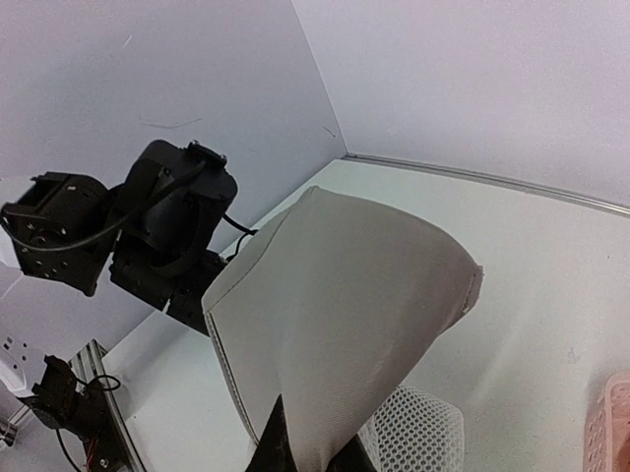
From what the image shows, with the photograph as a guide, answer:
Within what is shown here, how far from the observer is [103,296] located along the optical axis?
1.845 ft

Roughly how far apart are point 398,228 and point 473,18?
1.727 ft

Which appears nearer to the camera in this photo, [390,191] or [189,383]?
[189,383]

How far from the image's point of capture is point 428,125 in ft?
2.10

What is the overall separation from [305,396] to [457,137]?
2.133 feet

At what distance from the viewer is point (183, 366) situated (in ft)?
1.56

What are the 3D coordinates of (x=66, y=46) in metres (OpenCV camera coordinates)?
(-0.402, -0.316, 0.400)

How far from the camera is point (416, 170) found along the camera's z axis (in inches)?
26.84

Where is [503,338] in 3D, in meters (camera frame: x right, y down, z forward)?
(0.223, 0.117, 0.332)

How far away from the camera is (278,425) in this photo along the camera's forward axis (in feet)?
0.24

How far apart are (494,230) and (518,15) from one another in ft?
1.11

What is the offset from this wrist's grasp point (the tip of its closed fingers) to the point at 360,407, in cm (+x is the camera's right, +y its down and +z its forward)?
(1.2, -1.1, -2.2)

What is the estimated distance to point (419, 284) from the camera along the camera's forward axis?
9.1 centimetres

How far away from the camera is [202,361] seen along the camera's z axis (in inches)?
18.57

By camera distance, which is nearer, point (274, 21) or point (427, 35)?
point (427, 35)

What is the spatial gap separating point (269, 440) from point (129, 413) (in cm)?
50.7

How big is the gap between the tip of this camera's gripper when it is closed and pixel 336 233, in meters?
0.06

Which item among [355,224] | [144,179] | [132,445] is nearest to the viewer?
[355,224]

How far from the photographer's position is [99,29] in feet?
1.40

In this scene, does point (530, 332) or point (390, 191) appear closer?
point (530, 332)

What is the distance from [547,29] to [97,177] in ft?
2.50

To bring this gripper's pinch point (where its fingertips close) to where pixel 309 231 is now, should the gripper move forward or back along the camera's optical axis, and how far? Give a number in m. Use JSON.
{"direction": "forward", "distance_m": 0.030}

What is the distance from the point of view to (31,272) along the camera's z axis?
0.19 metres

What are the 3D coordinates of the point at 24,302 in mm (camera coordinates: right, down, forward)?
(-515, 119, 455)

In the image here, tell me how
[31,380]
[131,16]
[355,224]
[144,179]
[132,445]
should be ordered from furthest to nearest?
1. [131,16]
2. [132,445]
3. [31,380]
4. [144,179]
5. [355,224]

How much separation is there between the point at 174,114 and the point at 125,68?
13.1cm

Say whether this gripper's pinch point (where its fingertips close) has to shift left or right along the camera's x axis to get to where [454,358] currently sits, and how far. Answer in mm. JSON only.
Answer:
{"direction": "right", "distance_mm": 163}
